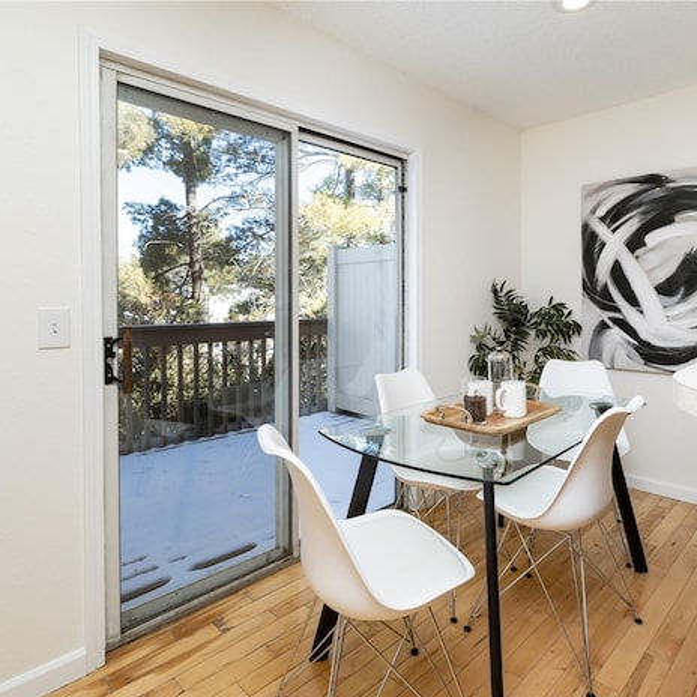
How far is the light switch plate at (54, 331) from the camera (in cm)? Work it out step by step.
Opposite edges: (54, 307), (54, 349)
Physical size ≈ 13.9 cm
Size in pixels = 349 - 307 = 42 px
Focal length ≈ 500 px
Depth = focal length × physical size / size in pixels = 500 × 13.9 / 42 = 165.5 cm
